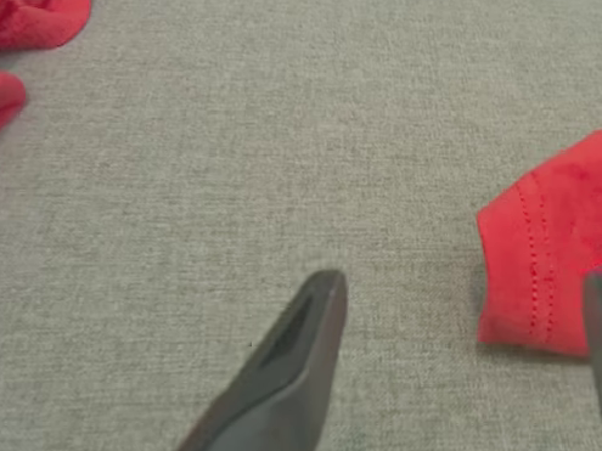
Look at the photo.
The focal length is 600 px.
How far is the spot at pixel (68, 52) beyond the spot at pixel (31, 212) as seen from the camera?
0.055 m
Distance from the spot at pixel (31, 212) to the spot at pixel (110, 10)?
0.115 m
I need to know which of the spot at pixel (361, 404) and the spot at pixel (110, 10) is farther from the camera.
The spot at pixel (110, 10)
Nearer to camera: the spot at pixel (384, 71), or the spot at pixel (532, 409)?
The spot at pixel (532, 409)
